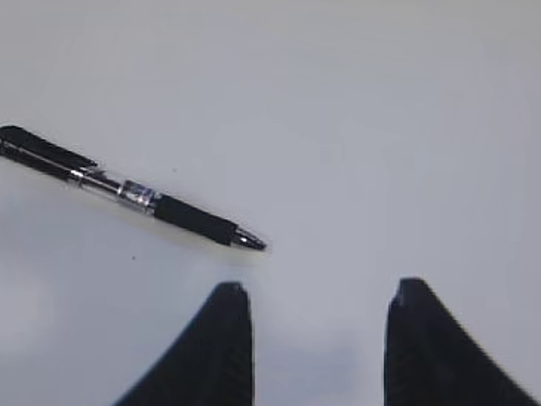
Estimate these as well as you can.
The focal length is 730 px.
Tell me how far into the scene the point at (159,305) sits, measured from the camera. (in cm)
Roughly 33.4 centimeters from the viewpoint.
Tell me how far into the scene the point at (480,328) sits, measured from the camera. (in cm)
Roughly 34.2 centimeters from the viewpoint.
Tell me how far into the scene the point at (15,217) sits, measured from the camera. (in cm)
Roughly 34.4 centimeters from the viewpoint.
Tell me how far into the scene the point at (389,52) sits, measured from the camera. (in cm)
Roughly 39.4 centimeters from the viewpoint.
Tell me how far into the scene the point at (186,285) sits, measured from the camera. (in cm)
Roughly 33.8 centimeters from the viewpoint.
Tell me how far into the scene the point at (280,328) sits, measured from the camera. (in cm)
Roughly 33.5 centimeters from the viewpoint.
